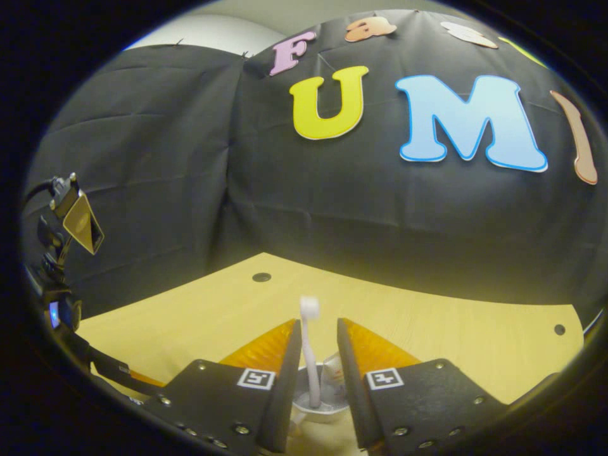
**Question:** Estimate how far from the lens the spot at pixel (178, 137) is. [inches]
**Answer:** Maybe 27.1 in.

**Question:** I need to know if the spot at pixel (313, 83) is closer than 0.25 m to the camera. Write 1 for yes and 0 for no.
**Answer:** 0

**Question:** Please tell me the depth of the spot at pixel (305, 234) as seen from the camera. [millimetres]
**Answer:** Roughly 644 mm from the viewpoint.

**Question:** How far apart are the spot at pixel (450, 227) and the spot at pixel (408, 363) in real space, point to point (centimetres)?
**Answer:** About 41.7 cm, straight-line.

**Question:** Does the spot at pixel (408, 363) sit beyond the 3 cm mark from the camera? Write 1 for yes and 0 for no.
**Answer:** 1

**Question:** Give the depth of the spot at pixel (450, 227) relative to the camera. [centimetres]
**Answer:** About 36.8 cm from the camera.

